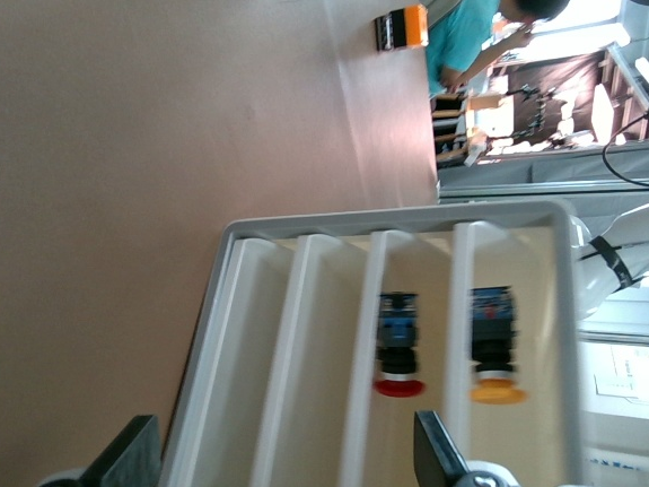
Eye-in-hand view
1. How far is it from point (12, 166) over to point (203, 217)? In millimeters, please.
164 millimeters
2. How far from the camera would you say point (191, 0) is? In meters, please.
0.380 meters
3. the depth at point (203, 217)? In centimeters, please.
38.7 centimeters
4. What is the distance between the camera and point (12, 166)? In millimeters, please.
238 millimeters
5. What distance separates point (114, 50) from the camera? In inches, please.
11.9 inches
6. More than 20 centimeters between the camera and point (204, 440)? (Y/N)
Y
